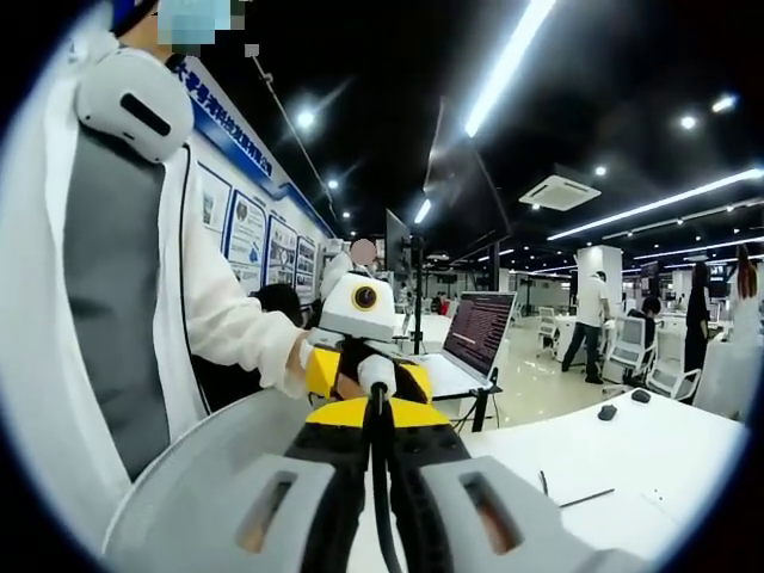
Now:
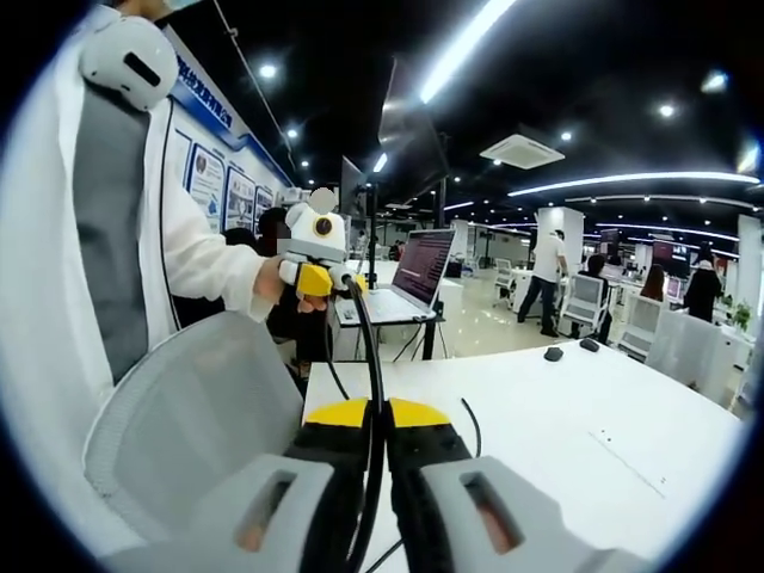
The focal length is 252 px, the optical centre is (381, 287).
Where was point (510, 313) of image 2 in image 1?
[554, 362]
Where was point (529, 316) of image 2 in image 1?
[573, 365]
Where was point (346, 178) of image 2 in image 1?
[391, 231]
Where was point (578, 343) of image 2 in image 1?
[630, 395]
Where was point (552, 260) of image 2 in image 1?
[595, 304]
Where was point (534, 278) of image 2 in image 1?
[578, 325]
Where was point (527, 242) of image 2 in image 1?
[567, 286]
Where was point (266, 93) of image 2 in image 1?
[305, 141]
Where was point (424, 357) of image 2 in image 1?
[474, 428]
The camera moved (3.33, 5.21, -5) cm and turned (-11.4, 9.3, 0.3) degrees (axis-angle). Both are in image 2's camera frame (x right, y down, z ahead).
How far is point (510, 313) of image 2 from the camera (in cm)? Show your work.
In image 1: (554, 362)
Lens distortion: too large to triangulate
Estimated depth ≈ 406.5 cm
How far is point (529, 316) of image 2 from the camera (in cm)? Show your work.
In image 1: (573, 365)
Lens distortion: too large to triangulate
Estimated depth ≈ 374.9 cm
